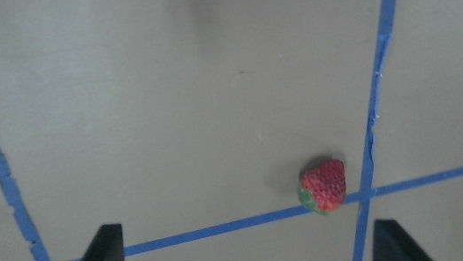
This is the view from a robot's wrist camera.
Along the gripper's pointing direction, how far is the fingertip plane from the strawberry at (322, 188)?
approximately 4.4 in
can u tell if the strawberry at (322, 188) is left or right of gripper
right
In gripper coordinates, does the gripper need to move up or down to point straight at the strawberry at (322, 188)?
down
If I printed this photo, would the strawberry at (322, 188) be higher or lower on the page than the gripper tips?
higher
